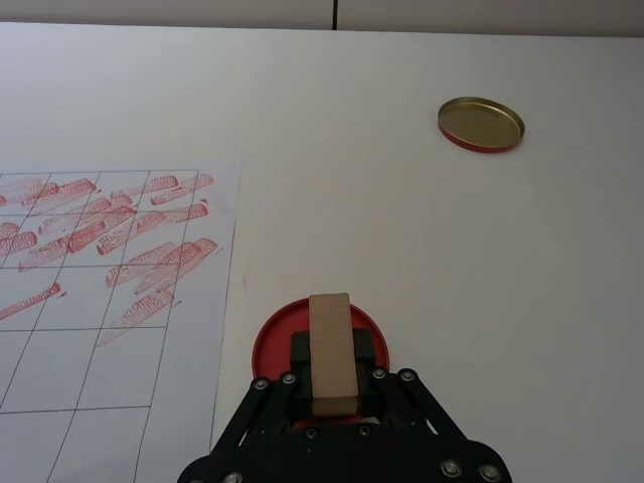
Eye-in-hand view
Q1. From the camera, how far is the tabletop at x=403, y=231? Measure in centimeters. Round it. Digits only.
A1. 25

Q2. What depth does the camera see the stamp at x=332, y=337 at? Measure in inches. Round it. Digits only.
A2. 6

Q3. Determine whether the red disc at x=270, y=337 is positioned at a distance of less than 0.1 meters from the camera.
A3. No.

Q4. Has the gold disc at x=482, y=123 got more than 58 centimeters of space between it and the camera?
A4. No.

